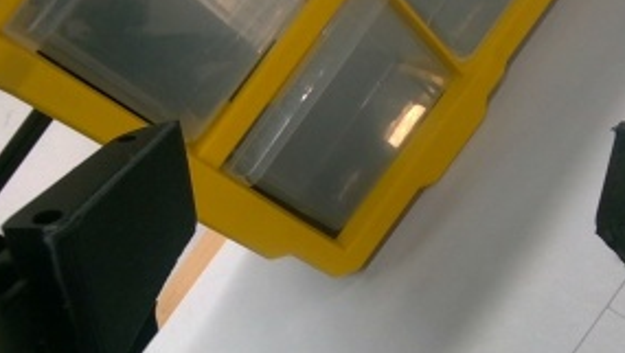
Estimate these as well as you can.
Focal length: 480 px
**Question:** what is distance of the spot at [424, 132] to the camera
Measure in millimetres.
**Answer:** 264 mm.

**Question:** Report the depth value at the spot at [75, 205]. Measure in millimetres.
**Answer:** 71 mm.

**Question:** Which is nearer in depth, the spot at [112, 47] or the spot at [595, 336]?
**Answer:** The spot at [595, 336].

